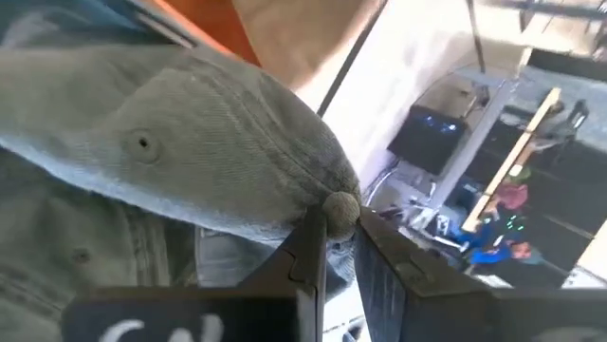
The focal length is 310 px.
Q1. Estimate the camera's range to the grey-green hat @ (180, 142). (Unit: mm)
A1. 100 millimetres

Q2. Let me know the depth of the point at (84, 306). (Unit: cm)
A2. 3.4 centimetres

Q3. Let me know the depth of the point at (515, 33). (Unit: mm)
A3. 3487 millimetres

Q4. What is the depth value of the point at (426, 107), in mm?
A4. 2730 millimetres

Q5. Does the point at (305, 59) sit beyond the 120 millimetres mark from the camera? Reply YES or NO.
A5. YES

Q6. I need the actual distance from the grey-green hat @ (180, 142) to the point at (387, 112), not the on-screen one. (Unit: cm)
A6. 252.1 centimetres

